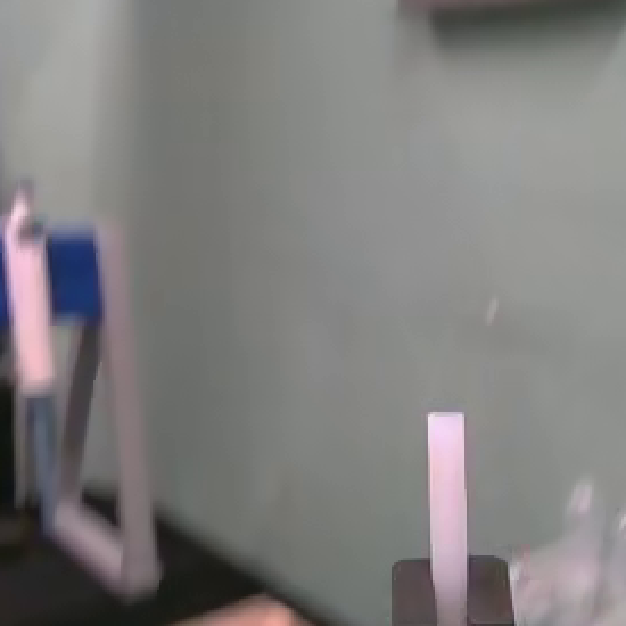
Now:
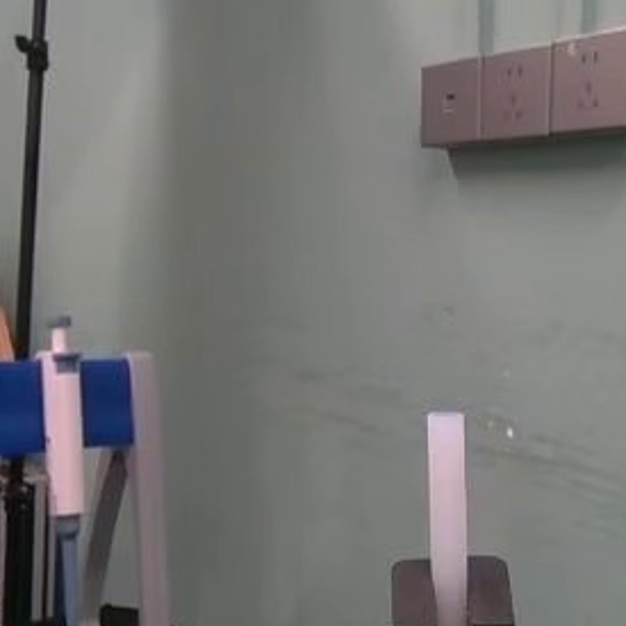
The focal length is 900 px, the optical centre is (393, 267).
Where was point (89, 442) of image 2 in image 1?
[57, 317]
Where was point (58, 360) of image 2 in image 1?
[18, 230]
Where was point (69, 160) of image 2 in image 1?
[32, 44]
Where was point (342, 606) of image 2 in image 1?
[326, 485]
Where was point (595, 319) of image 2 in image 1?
[580, 187]
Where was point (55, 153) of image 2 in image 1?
[17, 37]
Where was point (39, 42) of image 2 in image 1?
out of view
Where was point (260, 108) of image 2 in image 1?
out of view
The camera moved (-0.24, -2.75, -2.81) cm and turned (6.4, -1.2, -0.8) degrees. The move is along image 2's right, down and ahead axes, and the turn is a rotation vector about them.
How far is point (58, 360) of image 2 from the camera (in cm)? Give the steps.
Same point in image 1: (18, 230)
Lens distortion: small
With the camera's turn undone = (18, 230) rotated by (-6.4, 1.2, 0.8) degrees = (39, 325)
Shift in y = 325 − 360 = -35 px
Pixels from centre = 325 − 267 = 58 px
Depth = (focal length × move down − pixels from centre × move ahead) / shift = (900 × (-2.75) − 58 × (-2.81)) / (-35) = (-2475 − (-162.98)) / (-35) = -2312.02 / (-35) = 66.1 cm
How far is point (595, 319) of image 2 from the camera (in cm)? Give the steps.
Same point in image 1: (580, 187)
Lens distortion: small
With the camera's turn undone = (580, 187) rotated by (-6.4, 1.2, 0.8) degrees = (599, 290)
Shift in y = 290 − 319 = -29 px
Pixels from centre = 290 − 267 = 23 px
Depth = (focal length × move down − pixels from centre × move ahead) / shift = (900 × (-2.75) − 23 × (-2.81)) / (-29) = (-2475 − (-64.63)) / (-29) = -2410.37 / (-29) = 83.1 cm
